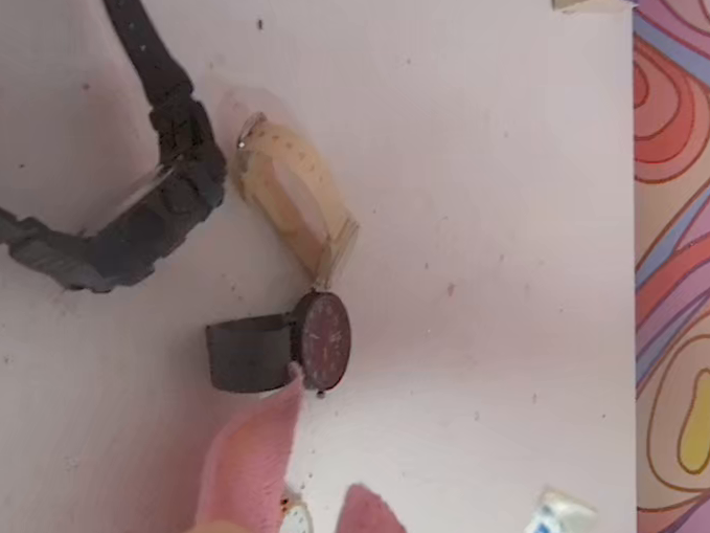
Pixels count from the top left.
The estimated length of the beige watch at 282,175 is 6.4 cm.
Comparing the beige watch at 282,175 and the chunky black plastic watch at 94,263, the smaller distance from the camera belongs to the chunky black plastic watch.
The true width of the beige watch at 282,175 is 3.2 cm.
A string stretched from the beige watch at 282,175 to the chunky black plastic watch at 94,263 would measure 10.2 cm.
